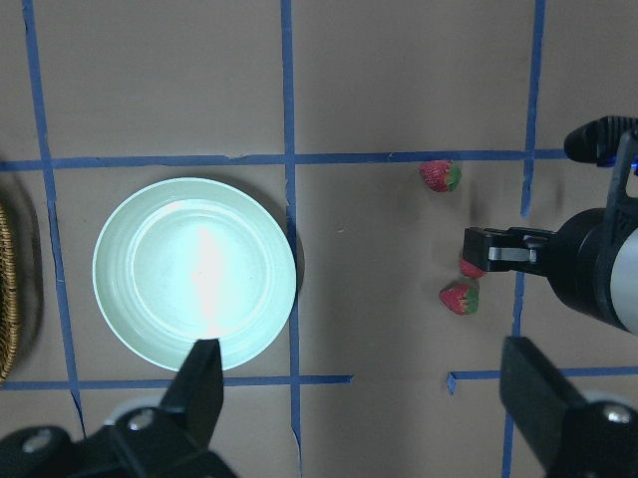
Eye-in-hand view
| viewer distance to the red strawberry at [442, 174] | 43 centimetres |
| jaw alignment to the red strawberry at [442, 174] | Right 9 centimetres and up 4 centimetres |
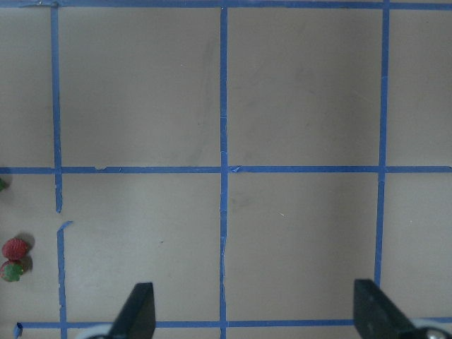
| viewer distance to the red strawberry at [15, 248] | 47 centimetres |
